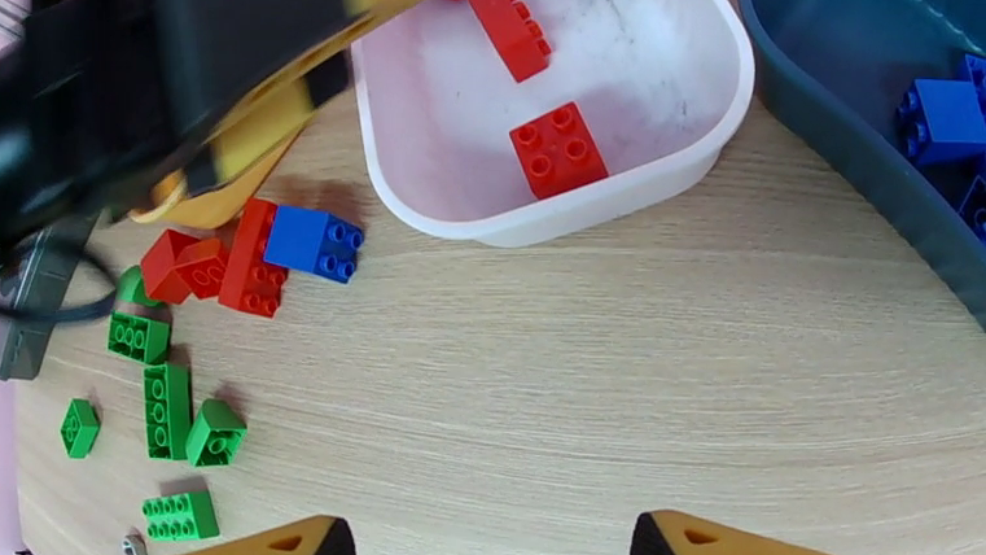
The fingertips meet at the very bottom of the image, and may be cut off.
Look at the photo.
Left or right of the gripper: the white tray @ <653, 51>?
right

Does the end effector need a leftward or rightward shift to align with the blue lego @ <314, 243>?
left

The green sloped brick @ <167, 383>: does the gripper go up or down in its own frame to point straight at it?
down

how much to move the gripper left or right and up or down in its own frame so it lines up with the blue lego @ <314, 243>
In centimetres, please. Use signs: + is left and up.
[8.8, -2.4]

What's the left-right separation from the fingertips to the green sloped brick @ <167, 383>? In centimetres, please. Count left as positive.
20.8

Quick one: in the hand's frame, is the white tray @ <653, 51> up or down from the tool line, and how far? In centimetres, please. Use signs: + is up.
6.9

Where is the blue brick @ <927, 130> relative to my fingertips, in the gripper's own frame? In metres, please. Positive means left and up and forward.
[-0.191, 0.063, 0.120]

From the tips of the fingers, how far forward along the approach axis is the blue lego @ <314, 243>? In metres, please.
0.186

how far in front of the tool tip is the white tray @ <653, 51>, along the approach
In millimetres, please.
218

